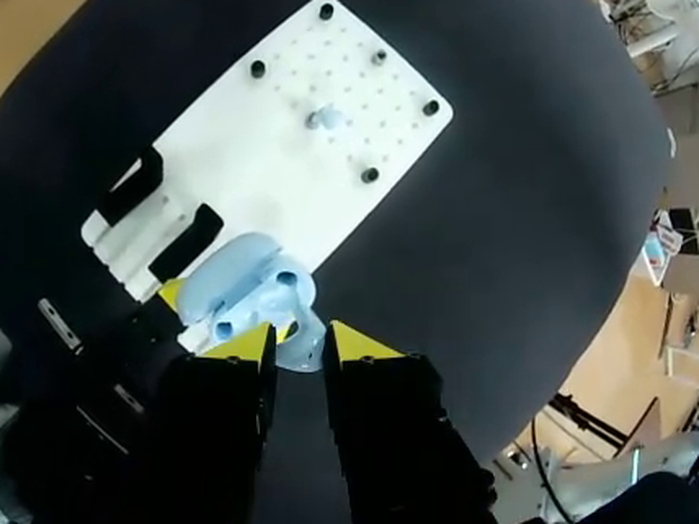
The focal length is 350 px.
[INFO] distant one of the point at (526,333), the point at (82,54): the point at (526,333)
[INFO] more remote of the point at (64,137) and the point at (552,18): the point at (552,18)
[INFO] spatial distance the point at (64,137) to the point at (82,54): 3.3 inches
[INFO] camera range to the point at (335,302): 10.8 inches
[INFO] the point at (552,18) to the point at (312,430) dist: 20.5 inches
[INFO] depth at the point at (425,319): 11.5 inches
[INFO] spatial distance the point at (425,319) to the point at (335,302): 3.2 inches
